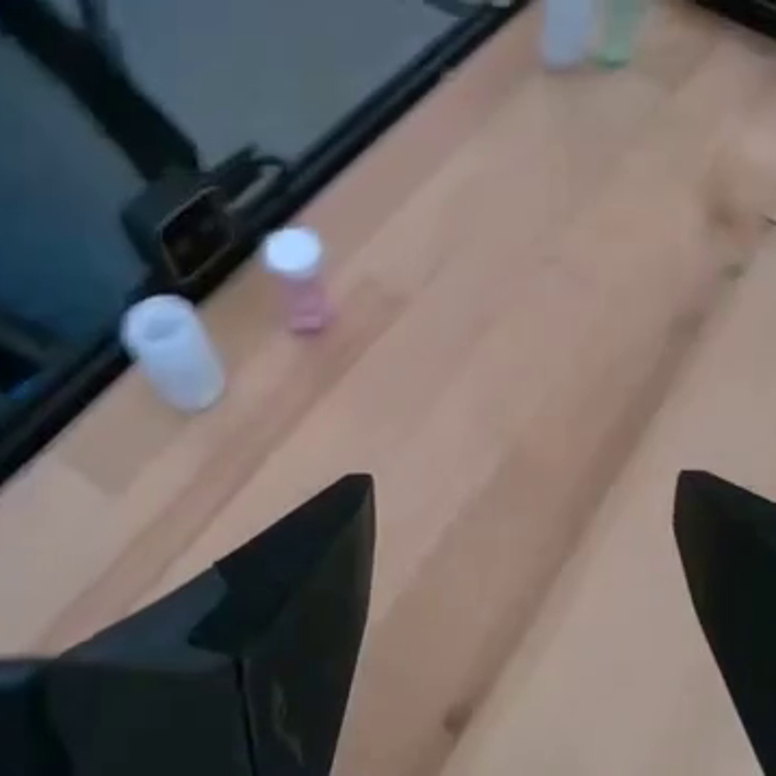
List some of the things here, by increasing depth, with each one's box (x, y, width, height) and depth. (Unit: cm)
white plastic cup: [119, 295, 106, 117]; 32.3 cm
pink vial with white cap: [262, 228, 70, 106]; 33.9 cm
black electronic device: [124, 147, 162, 143]; 36.1 cm

